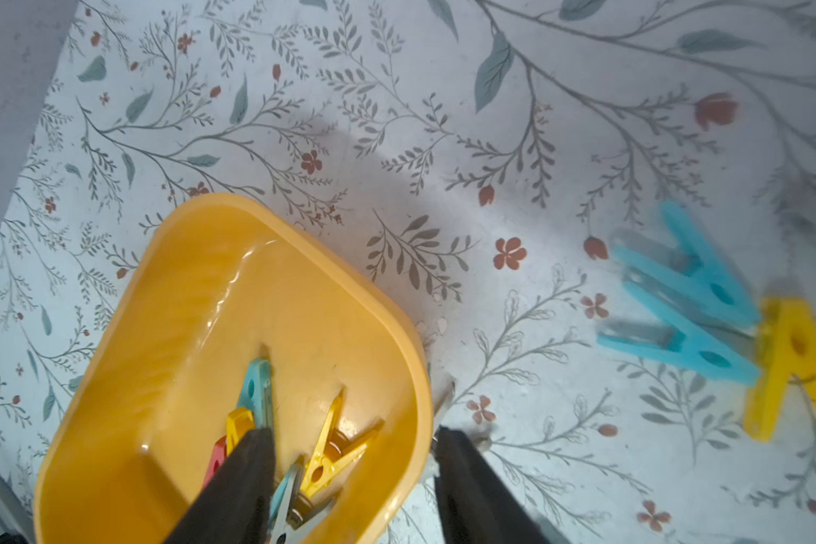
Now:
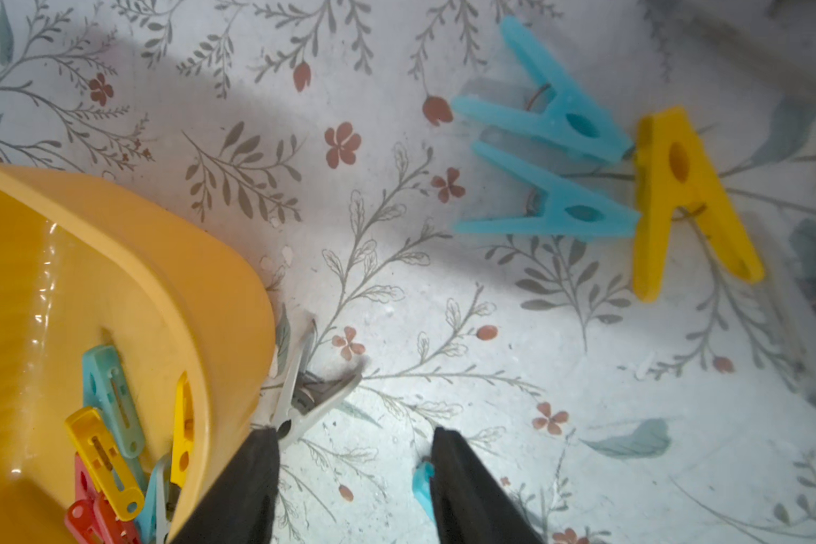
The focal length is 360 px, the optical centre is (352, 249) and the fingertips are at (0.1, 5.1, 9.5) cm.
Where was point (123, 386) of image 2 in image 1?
[270, 396]
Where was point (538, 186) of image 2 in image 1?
[676, 328]
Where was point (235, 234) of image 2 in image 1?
[399, 297]
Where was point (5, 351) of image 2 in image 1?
[177, 343]
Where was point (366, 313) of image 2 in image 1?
[503, 389]
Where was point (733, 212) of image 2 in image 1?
out of view
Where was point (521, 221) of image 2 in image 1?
[657, 351]
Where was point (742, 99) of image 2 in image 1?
out of view
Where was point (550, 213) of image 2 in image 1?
[685, 351]
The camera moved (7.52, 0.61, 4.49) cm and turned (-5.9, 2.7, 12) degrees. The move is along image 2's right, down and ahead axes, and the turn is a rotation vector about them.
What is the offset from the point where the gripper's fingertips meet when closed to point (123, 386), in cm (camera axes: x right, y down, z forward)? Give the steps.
Same point in image 1: (270, 396)
Lens distortion: small
Corrected for the turn = (270, 396) rotated by (5.9, -2.7, -12) degrees = (283, 371)
Shift in x = 283 - 123 = 160 px
Pixels from centre = 283 - 352 = -69 px
Depth = (focal length * move right - pixels from centre * move ahead) / shift = (360 * 7.52 - (-69) * 4.49) / 160 = (2707.2 - (-309.81)) / 160 = 3017.01 / 160 = 18.9 cm
Right of the camera ~ -12.0 cm
Down from the camera ~ 6.7 cm
Offset = (right, down, depth) - fingertips = (-12.0, 6.7, 18.9) - (0.1, 5.1, 9.5) = (-12.1, 1.6, 9.4) cm
If I closed now, would that point be between the fingertips? no
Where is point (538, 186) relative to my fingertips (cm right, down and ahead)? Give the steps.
Same point in image 1: (676, 328)
Lens distortion: small
Corrected for the turn = (676, 328) rotated by (5.9, -2.7, -12) degrees = (649, 224)
Shift in x = 649 - 538 = 111 px
Pixels from centre = 649 - 352 = 297 px
Depth = (focal length * move right - pixels from centre * move ahead) / shift = (360 * 7.52 - 297 * 4.49) / 111 = (2707.2 - 1333.53) / 111 = 1373.67 / 111 = 12.4 cm
Right of the camera ~ 6.4 cm
Down from the camera ~ -2.0 cm
Offset = (right, down, depth) - fingertips = (6.4, -2.0, 12.4) - (0.1, 5.1, 9.5) = (6.3, -7.1, 2.9) cm
If I closed now, would that point be between the fingertips? no
